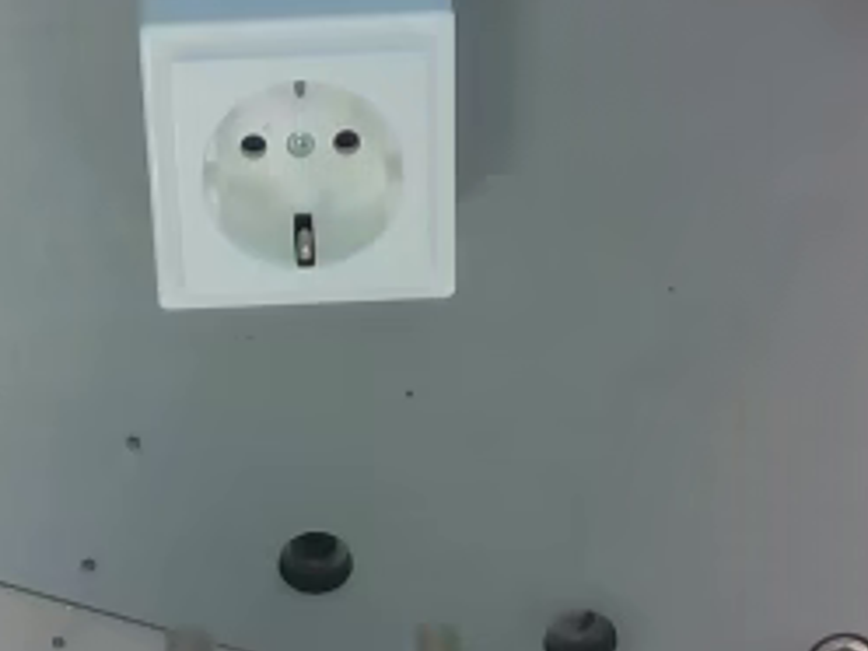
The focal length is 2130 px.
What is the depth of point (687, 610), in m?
0.521
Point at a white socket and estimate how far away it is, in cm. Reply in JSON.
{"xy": [299, 64], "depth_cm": 40.7}
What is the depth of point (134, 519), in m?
0.509
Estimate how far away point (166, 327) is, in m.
0.486
